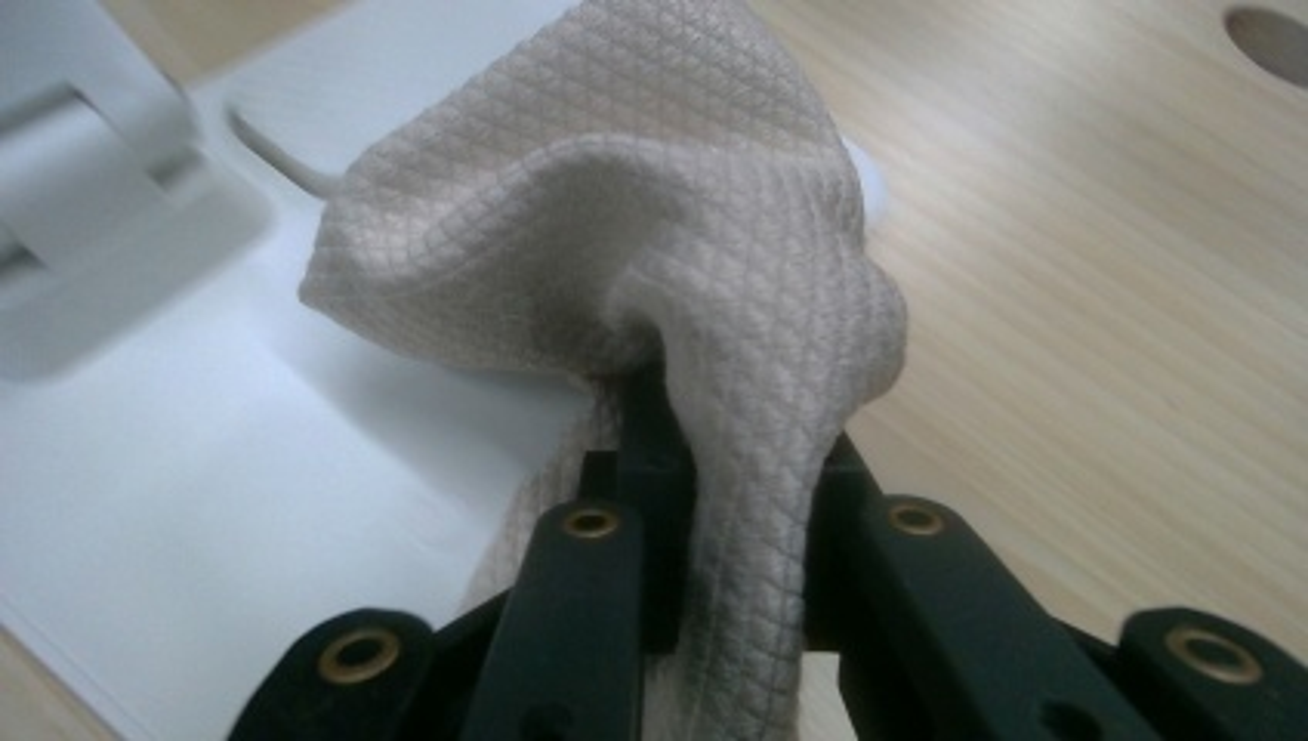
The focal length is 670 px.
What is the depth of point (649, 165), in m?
0.079
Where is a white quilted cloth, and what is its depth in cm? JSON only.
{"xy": [603, 220], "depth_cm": 8.3}
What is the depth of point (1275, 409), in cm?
16.3
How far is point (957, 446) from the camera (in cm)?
14.4
